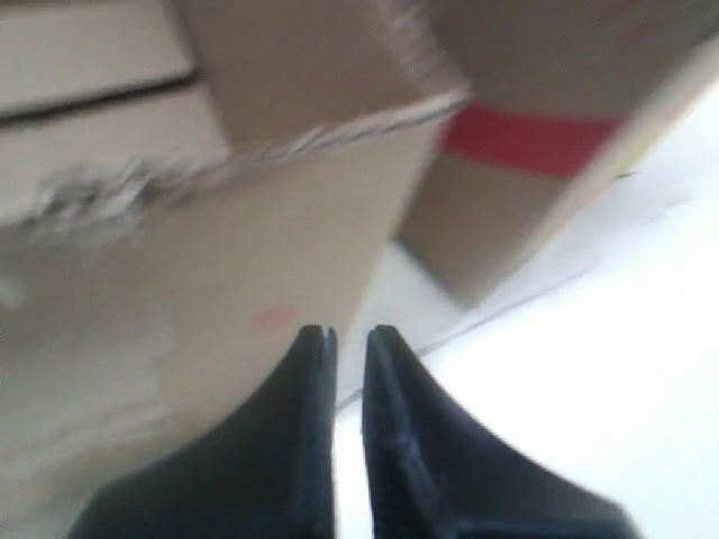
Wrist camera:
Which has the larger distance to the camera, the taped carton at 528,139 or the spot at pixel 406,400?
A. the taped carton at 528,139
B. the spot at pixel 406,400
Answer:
A. the taped carton at 528,139
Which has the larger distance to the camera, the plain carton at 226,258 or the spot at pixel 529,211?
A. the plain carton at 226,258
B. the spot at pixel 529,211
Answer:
B. the spot at pixel 529,211
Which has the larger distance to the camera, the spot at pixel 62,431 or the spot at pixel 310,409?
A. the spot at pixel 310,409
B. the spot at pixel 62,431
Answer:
B. the spot at pixel 62,431
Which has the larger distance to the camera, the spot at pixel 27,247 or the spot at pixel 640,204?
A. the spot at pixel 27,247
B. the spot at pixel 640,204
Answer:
B. the spot at pixel 640,204
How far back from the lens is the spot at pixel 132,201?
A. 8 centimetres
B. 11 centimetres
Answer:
B. 11 centimetres
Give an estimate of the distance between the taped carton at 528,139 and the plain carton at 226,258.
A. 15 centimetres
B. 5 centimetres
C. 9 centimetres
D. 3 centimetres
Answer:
A. 15 centimetres
